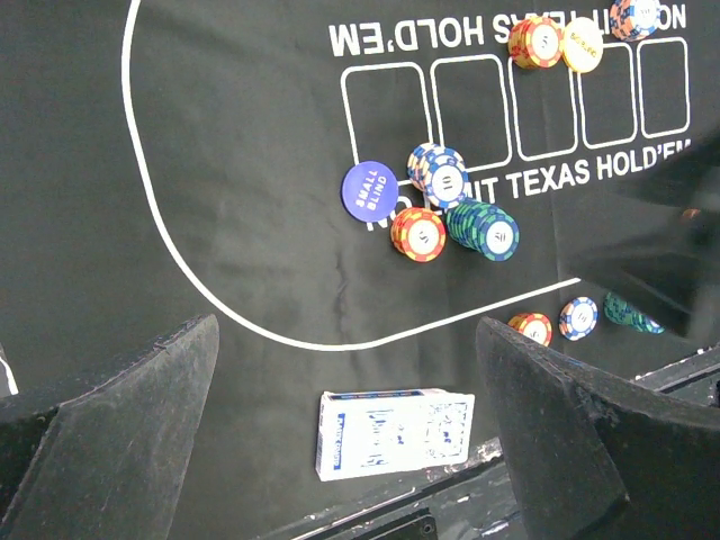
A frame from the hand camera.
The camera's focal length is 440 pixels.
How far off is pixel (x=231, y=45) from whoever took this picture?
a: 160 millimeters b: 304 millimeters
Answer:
b
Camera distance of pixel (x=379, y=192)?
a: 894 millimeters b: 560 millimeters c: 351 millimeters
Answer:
c
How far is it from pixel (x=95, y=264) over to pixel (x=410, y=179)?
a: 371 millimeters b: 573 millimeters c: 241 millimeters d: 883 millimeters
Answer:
c
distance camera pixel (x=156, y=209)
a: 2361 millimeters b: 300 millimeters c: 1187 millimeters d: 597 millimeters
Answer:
b
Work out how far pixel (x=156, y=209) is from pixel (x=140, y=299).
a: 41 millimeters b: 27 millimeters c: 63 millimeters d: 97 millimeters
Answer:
c
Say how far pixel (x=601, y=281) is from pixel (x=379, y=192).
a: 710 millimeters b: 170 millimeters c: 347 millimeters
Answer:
b
